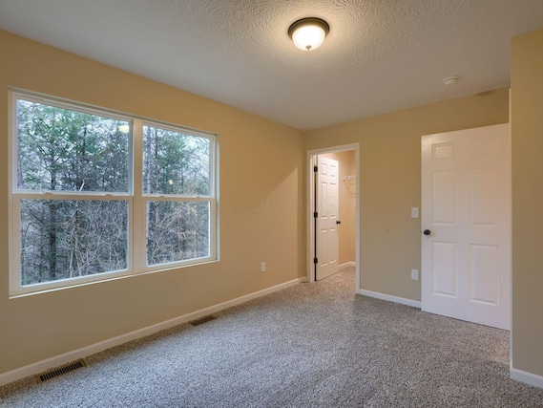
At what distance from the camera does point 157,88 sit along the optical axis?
9.04 ft

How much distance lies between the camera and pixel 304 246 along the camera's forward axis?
14.8 ft

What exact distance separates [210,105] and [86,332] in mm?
2490

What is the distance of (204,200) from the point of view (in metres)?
3.22

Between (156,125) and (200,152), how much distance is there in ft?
1.89

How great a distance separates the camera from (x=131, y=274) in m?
2.61

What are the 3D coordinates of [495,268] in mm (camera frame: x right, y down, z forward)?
(2239, 648, 2764)

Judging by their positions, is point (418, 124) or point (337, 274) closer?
point (418, 124)

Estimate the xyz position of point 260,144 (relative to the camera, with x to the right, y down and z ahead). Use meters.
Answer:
(-0.15, -0.80, 3.79)

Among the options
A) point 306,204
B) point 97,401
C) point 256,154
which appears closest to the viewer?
point 97,401

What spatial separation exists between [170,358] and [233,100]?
2.65 metres

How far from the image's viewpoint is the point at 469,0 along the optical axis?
163 cm

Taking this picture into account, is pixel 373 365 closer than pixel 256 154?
Yes

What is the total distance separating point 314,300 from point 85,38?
346cm

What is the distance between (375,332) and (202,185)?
2.37m

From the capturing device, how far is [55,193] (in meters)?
2.22

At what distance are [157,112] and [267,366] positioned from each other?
247 centimetres

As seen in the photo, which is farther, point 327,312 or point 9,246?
point 327,312

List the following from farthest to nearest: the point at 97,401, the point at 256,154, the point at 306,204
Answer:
the point at 306,204, the point at 256,154, the point at 97,401

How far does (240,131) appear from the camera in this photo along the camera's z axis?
11.6ft

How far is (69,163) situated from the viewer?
2300 millimetres

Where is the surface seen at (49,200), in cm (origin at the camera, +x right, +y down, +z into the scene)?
(-173, -3, 220)

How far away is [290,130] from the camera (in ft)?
14.1
